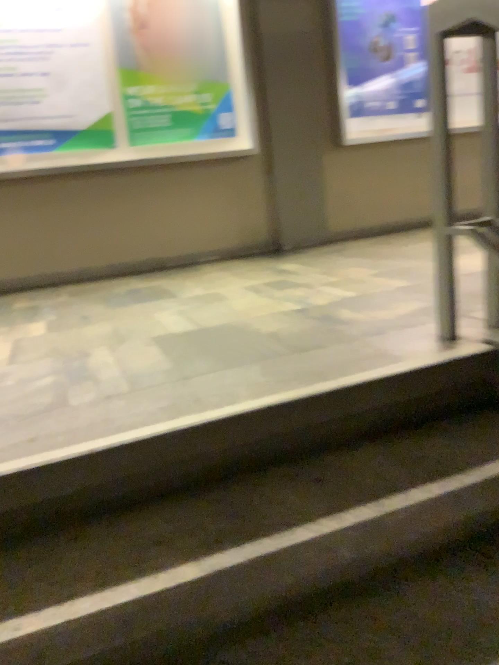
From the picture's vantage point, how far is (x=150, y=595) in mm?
949

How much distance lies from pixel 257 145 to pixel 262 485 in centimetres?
354

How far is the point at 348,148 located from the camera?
4535mm

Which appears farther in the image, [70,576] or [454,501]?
[454,501]

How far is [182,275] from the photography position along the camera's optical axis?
3.65 m

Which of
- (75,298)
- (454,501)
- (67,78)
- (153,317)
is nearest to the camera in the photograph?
(454,501)

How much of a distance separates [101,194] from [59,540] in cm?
332

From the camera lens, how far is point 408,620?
3.43ft

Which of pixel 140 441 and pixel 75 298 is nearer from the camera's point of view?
pixel 140 441

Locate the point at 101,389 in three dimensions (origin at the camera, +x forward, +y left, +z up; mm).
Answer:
(1527, 402, -176)

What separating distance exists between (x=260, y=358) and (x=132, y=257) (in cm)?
278

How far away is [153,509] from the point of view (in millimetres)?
1203

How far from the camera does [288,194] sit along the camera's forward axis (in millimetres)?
4492

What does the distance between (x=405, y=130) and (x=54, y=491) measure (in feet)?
14.6

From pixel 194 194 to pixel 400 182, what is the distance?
5.83 feet

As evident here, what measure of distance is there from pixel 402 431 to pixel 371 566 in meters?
0.38

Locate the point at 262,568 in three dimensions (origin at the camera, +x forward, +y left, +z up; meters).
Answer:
(1.04, -0.03, -0.46)

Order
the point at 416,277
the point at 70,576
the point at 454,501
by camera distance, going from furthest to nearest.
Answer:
the point at 416,277 → the point at 454,501 → the point at 70,576

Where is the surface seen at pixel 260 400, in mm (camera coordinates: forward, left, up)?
(1310, -27, -176)

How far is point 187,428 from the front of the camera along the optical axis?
3.99ft

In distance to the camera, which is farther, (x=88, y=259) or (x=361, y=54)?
(x=361, y=54)

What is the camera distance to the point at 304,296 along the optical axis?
2494 millimetres

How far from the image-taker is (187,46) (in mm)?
4039
